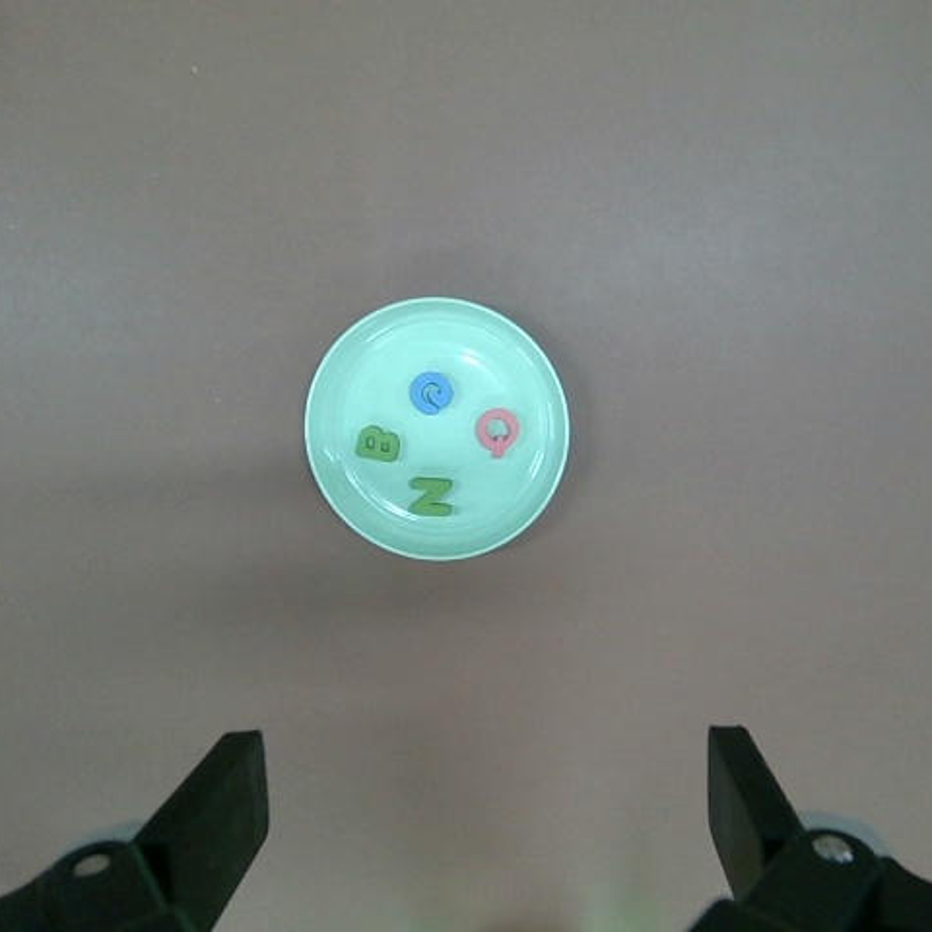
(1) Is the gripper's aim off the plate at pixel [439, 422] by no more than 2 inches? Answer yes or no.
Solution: No
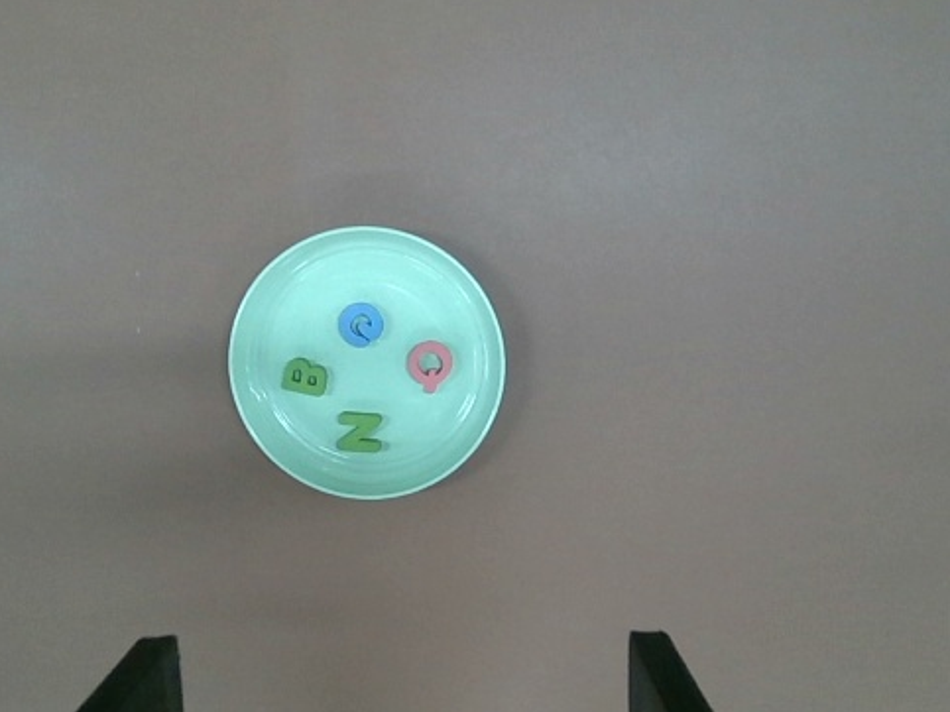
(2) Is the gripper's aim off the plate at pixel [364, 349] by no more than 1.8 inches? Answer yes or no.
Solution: No
